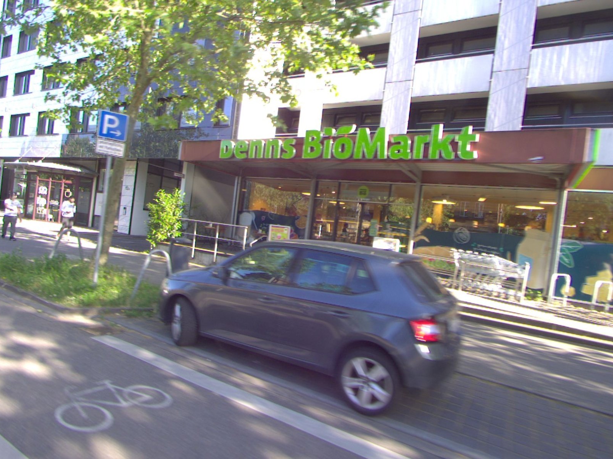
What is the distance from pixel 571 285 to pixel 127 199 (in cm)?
2137

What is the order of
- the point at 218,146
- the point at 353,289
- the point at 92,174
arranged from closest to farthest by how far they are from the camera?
the point at 353,289, the point at 218,146, the point at 92,174

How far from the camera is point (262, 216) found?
1622 centimetres

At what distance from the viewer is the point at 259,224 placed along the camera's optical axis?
16212mm

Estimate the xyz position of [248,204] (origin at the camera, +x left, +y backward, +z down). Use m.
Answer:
(2.78, -17.69, -1.15)

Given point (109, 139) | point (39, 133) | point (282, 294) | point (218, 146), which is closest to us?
point (282, 294)

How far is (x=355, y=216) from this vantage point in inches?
1017

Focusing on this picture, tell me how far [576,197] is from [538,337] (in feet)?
20.5

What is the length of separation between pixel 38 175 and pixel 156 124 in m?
23.0

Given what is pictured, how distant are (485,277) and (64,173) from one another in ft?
79.1

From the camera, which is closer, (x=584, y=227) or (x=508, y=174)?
(x=508, y=174)

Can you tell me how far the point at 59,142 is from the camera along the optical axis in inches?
943

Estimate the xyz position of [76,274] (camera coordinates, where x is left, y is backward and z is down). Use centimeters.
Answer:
(402, -638, 75)

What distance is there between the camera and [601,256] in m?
10.7

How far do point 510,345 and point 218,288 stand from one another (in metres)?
5.32

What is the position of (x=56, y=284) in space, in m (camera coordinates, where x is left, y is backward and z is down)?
(4.27, -6.22, 0.89)

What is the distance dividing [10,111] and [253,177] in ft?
77.2

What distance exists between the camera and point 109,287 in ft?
21.3

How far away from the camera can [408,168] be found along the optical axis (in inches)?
421

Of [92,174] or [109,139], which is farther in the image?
[92,174]

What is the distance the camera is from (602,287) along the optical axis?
10631 millimetres

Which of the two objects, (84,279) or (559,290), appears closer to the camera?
(84,279)

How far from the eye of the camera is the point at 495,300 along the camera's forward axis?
10.2 meters
